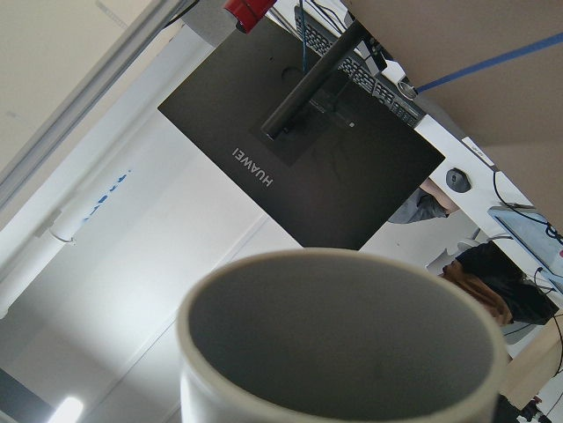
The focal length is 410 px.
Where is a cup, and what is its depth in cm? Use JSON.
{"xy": [310, 335], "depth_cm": 15.3}
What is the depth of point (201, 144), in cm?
84.6
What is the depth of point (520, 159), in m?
0.649
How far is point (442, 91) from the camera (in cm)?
65.4
